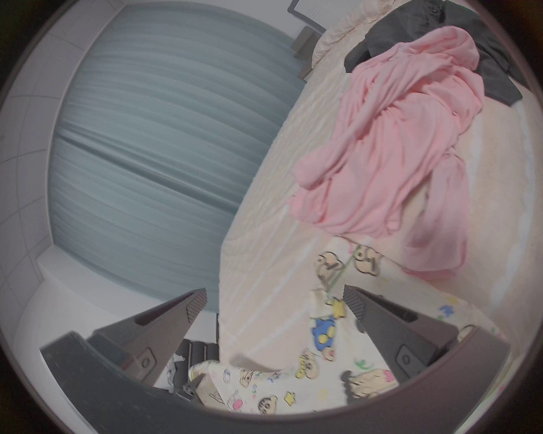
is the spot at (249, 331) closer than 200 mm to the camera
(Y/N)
N
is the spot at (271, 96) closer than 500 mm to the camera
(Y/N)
N
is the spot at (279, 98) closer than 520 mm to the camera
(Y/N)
N
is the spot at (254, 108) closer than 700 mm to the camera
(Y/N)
N
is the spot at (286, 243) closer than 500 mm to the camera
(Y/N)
Y
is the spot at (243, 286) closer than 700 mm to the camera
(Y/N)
Y
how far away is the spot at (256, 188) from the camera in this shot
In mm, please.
750 mm
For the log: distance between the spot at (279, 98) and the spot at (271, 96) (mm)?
68 mm
